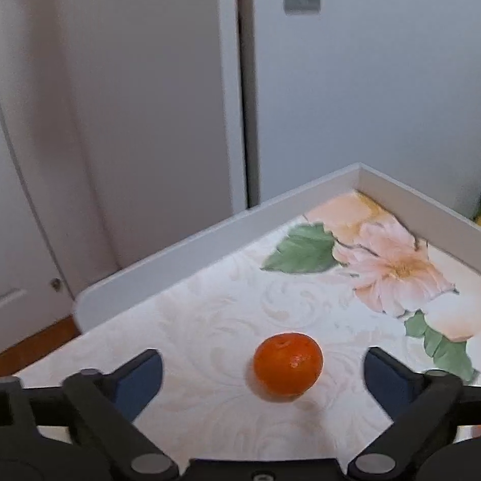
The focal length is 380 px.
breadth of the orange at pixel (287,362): 3.8 centimeters
